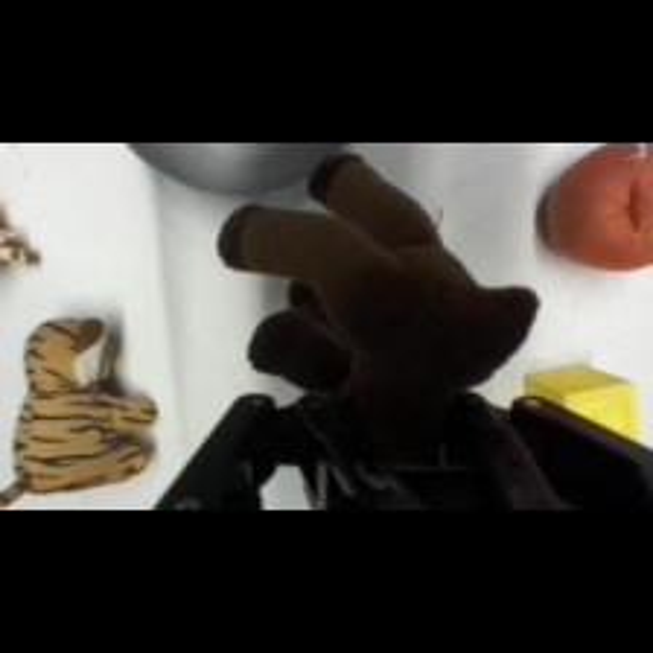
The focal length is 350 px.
> what is distance of the point at <243, 362> to the camera
I need it in m.
0.312 m
> Where along the depth axis is the point at <65, 237>, counting from the camera (m)?
0.285 m
> what is distance of the point at <173, 362> to the camera
I need it in m.
0.308 m
> Does the point at <132, 427> sit beyond the 0.7 m mark from the camera?
no
